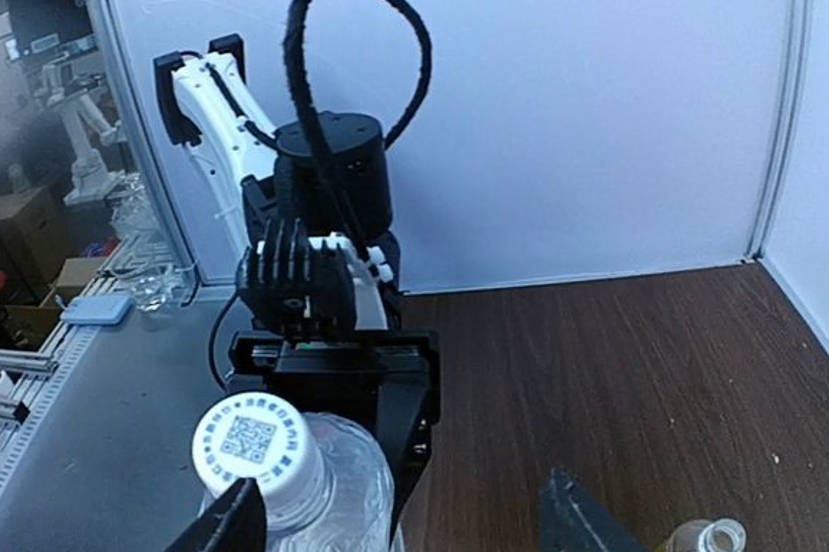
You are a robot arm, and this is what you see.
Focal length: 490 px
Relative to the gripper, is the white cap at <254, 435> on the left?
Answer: yes
